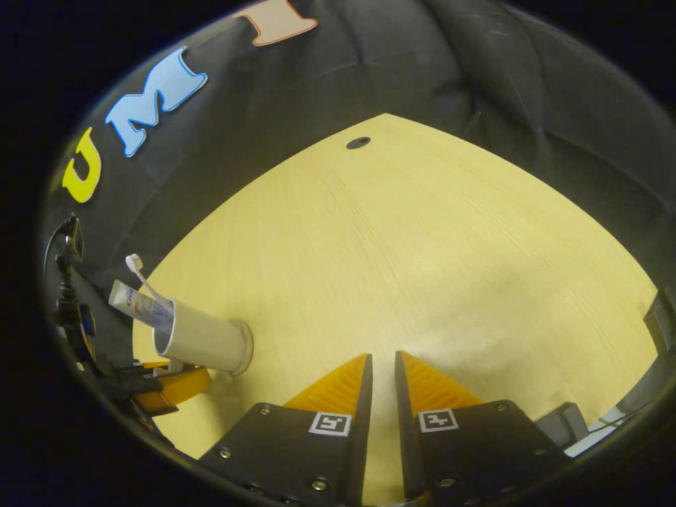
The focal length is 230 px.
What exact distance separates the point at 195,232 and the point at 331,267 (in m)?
0.497

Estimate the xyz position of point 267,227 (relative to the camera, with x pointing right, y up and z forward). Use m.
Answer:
(-0.115, 0.050, 0.363)

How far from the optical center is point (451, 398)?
76 mm

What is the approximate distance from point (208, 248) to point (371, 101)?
19.93 inches

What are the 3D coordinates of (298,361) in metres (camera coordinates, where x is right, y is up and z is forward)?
(-0.042, -0.117, 0.201)

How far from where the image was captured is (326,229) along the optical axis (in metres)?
0.290

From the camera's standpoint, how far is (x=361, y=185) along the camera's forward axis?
314 mm

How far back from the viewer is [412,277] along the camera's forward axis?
0.653ft

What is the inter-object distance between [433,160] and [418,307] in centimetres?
23.8

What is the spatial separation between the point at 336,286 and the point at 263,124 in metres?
0.439

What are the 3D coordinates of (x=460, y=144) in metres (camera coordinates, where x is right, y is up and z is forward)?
(0.177, 0.198, 0.286)

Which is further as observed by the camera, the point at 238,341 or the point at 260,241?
the point at 260,241

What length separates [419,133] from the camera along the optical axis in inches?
13.78

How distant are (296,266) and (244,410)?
210 millimetres

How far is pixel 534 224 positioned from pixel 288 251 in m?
0.289

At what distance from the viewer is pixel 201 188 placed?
1.610 feet

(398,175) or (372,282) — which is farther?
(398,175)

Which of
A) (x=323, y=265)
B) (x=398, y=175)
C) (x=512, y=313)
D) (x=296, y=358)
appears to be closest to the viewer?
(x=512, y=313)

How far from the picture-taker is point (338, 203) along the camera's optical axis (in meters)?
0.312

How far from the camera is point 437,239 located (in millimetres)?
210

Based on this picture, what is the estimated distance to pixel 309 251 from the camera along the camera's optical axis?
0.281m

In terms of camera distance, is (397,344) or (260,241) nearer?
(397,344)

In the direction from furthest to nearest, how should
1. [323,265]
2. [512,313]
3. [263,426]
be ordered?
[323,265], [512,313], [263,426]
